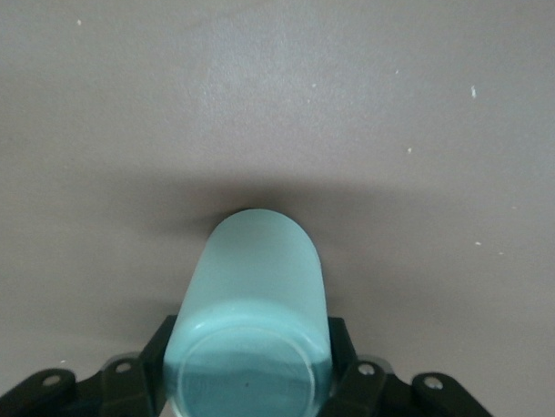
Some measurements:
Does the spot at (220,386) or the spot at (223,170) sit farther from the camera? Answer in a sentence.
Ranking the spot at (220,386) and the spot at (223,170) by depth, the farther comes out as the spot at (223,170).
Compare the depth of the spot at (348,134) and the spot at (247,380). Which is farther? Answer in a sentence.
In this photo, of the spot at (348,134) and the spot at (247,380), the more distant one is the spot at (348,134).
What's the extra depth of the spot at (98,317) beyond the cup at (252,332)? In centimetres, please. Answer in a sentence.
The range offset of the spot at (98,317) beyond the cup at (252,332) is 9.2 centimeters.
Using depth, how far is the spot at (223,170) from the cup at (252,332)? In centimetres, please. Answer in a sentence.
Measured in 3D, the distance from the spot at (223,170) to the cup at (252,332) is 9.8 centimeters.
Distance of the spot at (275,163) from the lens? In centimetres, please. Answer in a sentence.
The distance between the lens and the spot at (275,163) is 18.3 centimeters.
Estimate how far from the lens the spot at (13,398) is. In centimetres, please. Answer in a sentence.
As far as I can tell, the spot at (13,398) is 10.0 centimeters from the camera.
